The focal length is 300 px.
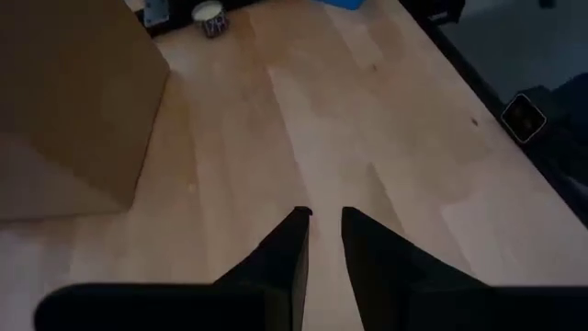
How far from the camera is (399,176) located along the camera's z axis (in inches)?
13.55

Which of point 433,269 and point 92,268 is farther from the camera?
point 92,268

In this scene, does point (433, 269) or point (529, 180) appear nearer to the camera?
point (433, 269)

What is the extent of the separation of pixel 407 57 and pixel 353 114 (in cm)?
12.8

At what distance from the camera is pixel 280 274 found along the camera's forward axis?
6.0cm

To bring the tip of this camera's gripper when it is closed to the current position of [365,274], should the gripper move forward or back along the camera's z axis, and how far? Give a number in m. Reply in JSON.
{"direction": "back", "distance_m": 0.029}

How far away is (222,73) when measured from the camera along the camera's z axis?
484 millimetres

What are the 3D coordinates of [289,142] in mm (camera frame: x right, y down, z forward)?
(-9, -34, 393)

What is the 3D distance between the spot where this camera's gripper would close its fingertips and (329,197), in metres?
0.240

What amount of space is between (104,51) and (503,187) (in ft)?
1.572

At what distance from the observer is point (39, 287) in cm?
35.4

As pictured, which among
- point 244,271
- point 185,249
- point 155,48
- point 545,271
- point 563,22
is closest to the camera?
point 244,271

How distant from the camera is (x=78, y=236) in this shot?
1.245 feet

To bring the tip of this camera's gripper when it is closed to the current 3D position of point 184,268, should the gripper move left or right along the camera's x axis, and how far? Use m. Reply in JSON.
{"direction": "left", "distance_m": 0.137}

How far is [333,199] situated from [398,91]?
0.591 ft

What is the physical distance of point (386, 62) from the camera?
434mm

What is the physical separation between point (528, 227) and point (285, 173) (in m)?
0.264

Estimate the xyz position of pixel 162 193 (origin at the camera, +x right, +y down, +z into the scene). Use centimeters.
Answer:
(-17.7, 3.3, 39.0)

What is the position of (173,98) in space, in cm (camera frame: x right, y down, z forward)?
(-19.6, -11.1, 47.2)

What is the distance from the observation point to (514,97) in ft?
1.058

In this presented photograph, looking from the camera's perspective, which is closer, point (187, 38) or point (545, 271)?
point (545, 271)

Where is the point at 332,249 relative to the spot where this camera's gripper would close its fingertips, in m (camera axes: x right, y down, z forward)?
(0.028, 0.068, 0.208)

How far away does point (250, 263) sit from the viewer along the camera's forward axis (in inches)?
2.55

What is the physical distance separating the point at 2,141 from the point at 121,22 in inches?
8.49

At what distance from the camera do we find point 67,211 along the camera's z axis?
1.238 ft

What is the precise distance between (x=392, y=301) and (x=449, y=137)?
343 millimetres

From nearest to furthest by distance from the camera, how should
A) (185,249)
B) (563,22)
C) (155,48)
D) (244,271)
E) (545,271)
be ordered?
(244,271), (545,271), (185,249), (155,48), (563,22)
